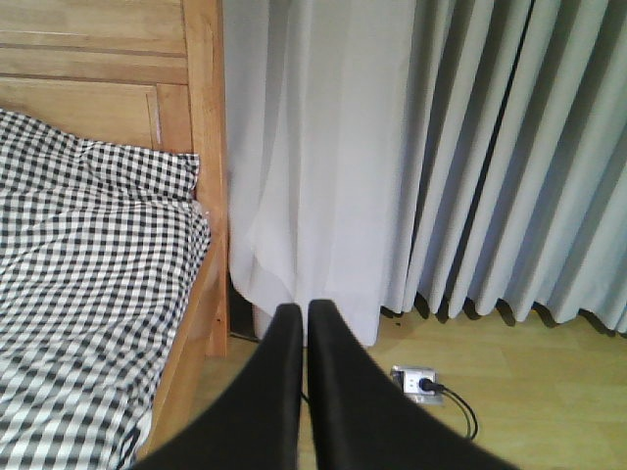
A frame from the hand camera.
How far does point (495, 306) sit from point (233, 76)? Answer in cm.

~111.5 centimetres

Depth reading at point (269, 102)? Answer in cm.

~111.4 centimetres

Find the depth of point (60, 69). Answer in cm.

~96.3 centimetres

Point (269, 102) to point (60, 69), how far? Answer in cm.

~43.0 centimetres

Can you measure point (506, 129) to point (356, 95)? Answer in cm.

~39.6 centimetres

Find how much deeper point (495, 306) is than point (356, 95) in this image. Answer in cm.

~51.6 centimetres

